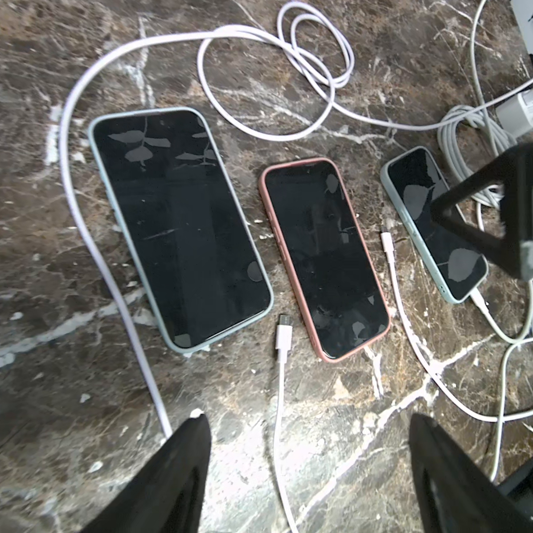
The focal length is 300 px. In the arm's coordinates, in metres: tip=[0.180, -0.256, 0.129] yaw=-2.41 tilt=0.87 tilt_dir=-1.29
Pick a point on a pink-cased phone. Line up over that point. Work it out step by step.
Pink-cased phone: pixel (324, 257)
Spot straight below the gripper: (226, 391)
Offset right in the picture ≈ 0.069 m
Offset up in the picture ≈ 0.092 m
Picture right, in the arm's axes = (cos(yaw), sin(yaw)) = (cos(-2.41), sin(-2.41)) = (-0.744, -0.668)
Picture up, in the arm's axes = (-sin(yaw), cos(yaw)) = (0.668, -0.744)
Move = offset right × picture right + offset up × picture up = 0.069 × (-0.744, -0.668) + 0.092 × (0.668, -0.744) = (0.010, -0.115) m
Goal = tip + move = (0.180, -0.256) + (0.010, -0.115) = (0.190, -0.371) m
Distance to move = √(0.010² + (-0.115)²) = 0.115 m
Lined up before the move (within 0.02 m)? 0.115 ≥ 0.02, so no
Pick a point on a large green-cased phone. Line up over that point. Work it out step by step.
Large green-cased phone: pixel (181, 227)
Spot straight below the gripper: (226, 391)
Offset right in the picture ≈ -0.039 m
Offset up in the picture ≈ 0.098 m
Picture right, in the arm's axes = (cos(yaw), sin(yaw)) = (cos(-2.41), sin(-2.41)) = (-0.744, -0.668)
Picture up, in the arm's axes = (-sin(yaw), cos(yaw)) = (0.668, -0.744)
Move = offset right × picture right + offset up × picture up = -0.039 × (-0.744, -0.668) + 0.098 × (0.668, -0.744) = (0.094, -0.047) m
Goal = tip + move = (0.180, -0.256) + (0.094, -0.047) = (0.274, -0.303) m
Distance to move = √(0.094² + (-0.047)²) = 0.105 m
Lined up before the move (within 0.02 m)? 0.105 ≥ 0.02, so no
